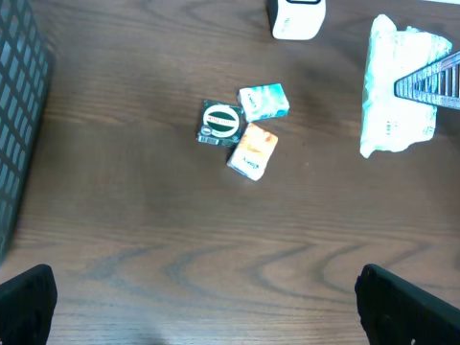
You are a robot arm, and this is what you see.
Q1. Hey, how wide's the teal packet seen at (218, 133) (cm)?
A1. 6.0 cm or so.

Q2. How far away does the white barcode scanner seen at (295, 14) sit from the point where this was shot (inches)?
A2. Roughly 21.2 in.

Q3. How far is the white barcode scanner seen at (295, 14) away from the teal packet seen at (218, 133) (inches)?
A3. Around 10.4 in, point to point.

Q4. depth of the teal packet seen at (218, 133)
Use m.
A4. Depth: 0.472 m.

